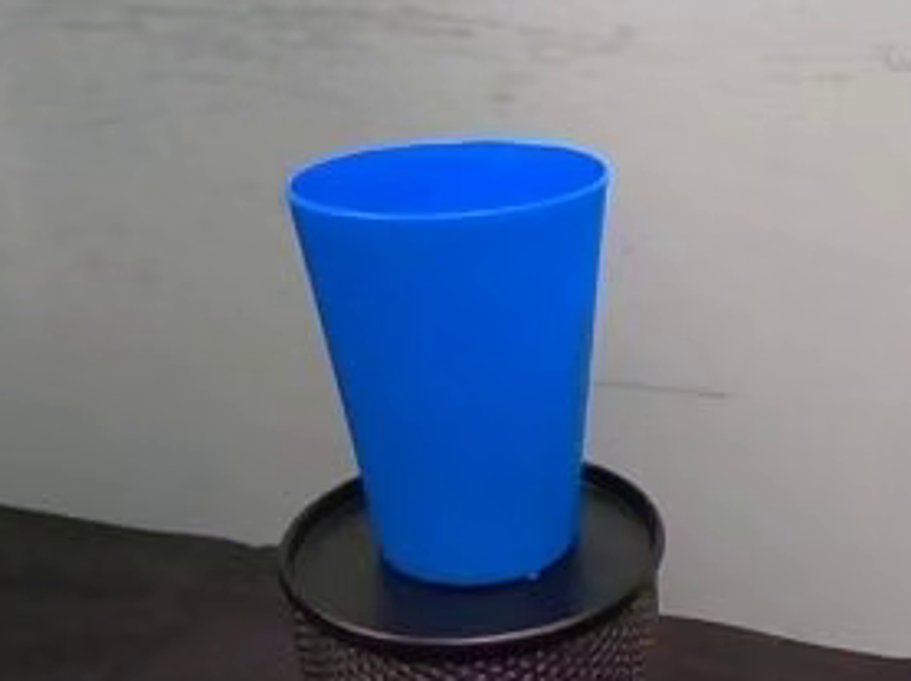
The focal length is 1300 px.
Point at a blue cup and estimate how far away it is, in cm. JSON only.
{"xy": [453, 253], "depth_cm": 22.0}
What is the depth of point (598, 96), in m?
0.66
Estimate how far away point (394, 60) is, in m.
0.69
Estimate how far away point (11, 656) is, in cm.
40.9
